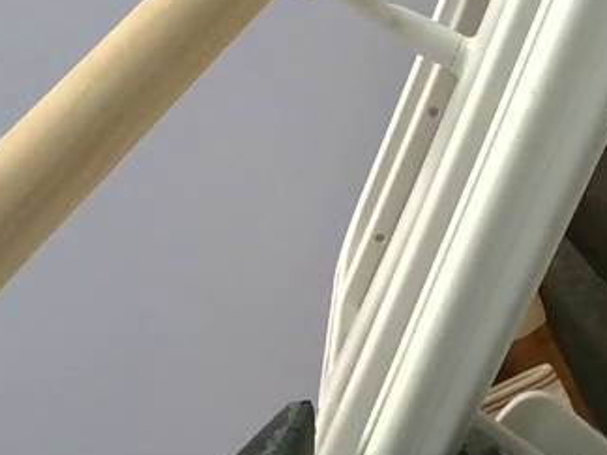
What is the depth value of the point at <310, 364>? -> Around 54.0 centimetres.
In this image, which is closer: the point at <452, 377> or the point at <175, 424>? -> The point at <452, 377> is closer.
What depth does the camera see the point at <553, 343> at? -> About 46.2 centimetres.
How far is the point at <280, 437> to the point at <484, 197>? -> Looks like 5.2 centimetres.
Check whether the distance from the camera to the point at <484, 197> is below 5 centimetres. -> no
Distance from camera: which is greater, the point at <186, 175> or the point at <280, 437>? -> It would be the point at <186, 175>.
